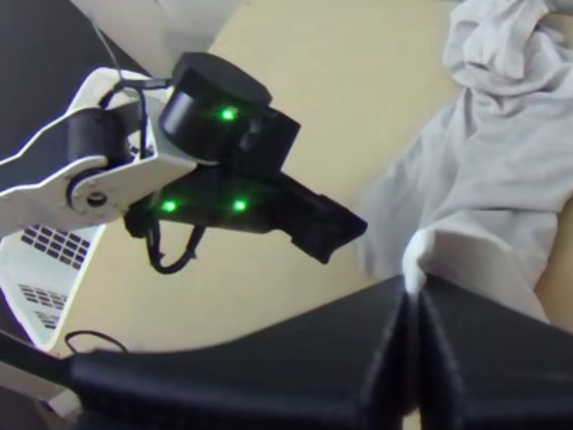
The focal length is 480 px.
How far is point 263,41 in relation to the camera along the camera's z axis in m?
0.756

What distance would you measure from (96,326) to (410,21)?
66.1cm

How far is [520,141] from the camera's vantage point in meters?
0.450

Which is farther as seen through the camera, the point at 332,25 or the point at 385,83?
the point at 332,25

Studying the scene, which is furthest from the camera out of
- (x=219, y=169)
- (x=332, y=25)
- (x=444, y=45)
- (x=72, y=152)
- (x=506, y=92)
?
(x=332, y=25)

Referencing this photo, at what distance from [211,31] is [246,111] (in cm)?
90.9

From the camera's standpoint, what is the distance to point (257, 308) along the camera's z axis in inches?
22.02

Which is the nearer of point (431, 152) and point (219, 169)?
point (219, 169)

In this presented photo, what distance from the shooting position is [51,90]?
4.951 ft

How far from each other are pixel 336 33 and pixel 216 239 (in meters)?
0.339

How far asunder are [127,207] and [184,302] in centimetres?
32.8

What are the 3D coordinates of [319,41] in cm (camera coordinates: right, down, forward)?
(4.2, -25.5, 68.2)

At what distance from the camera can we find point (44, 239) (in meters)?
1.102

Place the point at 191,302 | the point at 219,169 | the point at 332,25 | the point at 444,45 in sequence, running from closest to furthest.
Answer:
the point at 219,169 < the point at 444,45 < the point at 191,302 < the point at 332,25

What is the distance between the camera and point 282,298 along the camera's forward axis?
0.545 m

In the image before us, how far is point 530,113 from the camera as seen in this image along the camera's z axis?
451 mm

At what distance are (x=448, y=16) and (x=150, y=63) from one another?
4.381 feet

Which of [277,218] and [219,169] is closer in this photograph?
[219,169]

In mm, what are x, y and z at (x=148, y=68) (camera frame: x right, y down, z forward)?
(-546, -528, 1725)

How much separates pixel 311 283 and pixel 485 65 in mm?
305

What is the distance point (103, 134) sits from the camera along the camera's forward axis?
30.2 centimetres

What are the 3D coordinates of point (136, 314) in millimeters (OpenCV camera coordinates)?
(-224, 145, 676)

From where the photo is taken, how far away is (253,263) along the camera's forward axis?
23.15 inches
